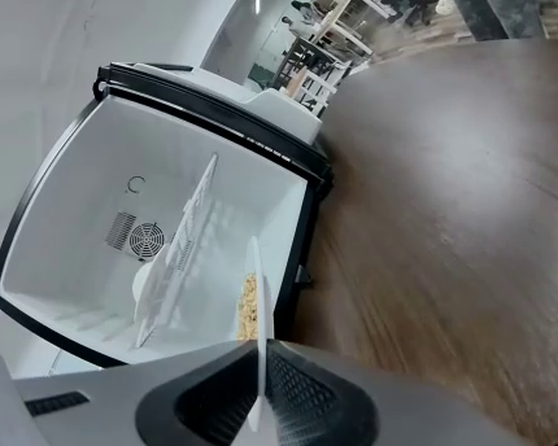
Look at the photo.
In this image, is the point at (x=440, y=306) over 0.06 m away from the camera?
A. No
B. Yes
B.

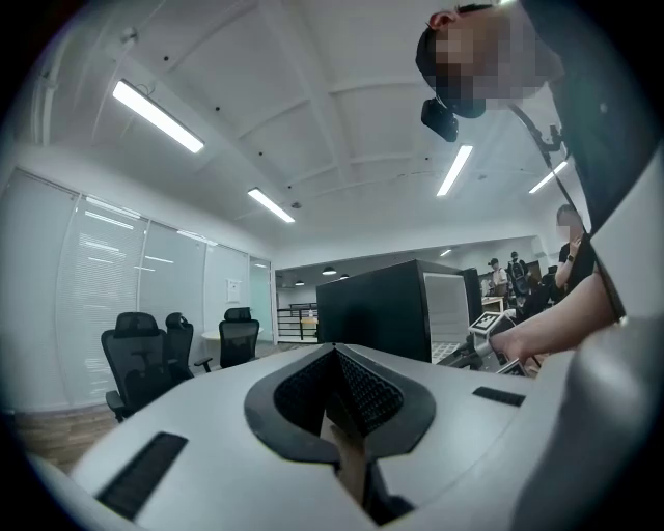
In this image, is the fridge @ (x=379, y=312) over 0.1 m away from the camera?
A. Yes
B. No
A.

